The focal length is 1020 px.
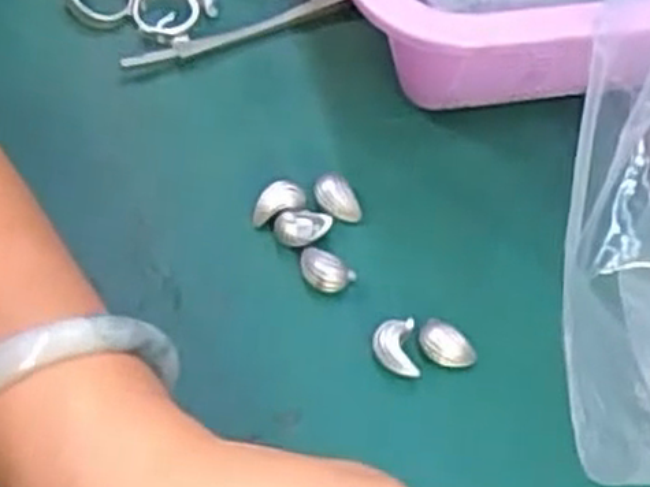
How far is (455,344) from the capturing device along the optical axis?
339 millimetres

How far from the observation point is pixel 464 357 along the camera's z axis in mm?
339

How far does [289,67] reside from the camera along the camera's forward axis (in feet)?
1.304

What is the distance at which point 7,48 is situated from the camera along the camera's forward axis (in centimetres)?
39.8

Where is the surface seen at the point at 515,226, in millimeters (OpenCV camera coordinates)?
(68, -6, 365)

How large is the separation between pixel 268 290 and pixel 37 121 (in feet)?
0.372

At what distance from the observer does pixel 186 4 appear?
15.84 inches

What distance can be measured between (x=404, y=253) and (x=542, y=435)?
7.9 cm

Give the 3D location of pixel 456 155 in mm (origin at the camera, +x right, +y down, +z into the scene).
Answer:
(49, -33, 384)

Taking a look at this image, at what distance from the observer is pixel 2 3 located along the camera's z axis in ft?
1.329

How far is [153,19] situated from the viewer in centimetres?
40.1

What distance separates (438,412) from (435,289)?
0.044m

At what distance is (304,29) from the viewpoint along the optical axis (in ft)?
1.323

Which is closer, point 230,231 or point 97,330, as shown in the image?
point 97,330

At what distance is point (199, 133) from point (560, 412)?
166 millimetres

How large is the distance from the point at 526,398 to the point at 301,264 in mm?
88

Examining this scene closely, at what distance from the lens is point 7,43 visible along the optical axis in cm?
39.9

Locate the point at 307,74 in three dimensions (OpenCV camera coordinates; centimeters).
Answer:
(-0.7, -6.6, 39.6)

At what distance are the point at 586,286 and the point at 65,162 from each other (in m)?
0.193
